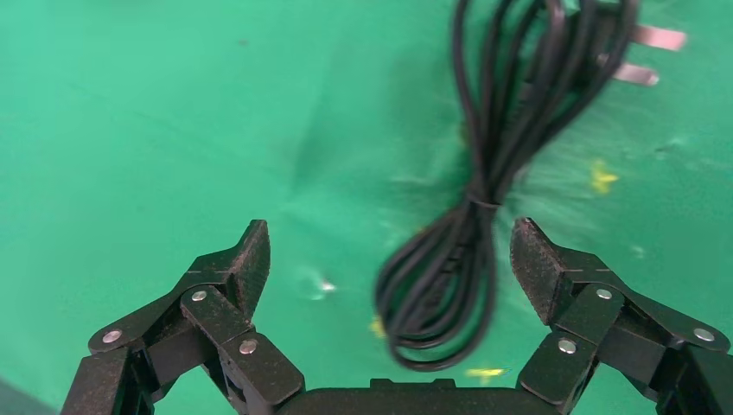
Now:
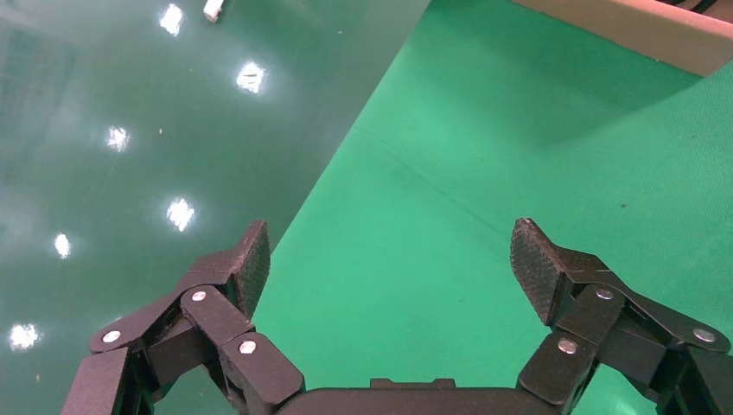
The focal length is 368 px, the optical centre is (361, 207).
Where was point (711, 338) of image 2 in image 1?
on the gripper
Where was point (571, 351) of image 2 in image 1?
on the gripper
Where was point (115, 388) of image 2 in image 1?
on the gripper
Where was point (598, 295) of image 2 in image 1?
on the gripper
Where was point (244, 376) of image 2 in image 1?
on the gripper
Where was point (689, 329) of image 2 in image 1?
on the gripper
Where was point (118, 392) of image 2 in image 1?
on the gripper
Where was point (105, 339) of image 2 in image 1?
on the gripper
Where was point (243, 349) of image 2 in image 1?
on the gripper
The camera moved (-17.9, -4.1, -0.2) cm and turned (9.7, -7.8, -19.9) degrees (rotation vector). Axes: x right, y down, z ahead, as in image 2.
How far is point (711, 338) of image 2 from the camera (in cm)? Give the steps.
Same point in image 1: it moves with the camera, so can't triangulate
Depth by eye ≈ 9.1 cm
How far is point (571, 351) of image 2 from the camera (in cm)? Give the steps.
Same point in image 1: it moves with the camera, so can't triangulate
Depth by eye ≈ 8.2 cm
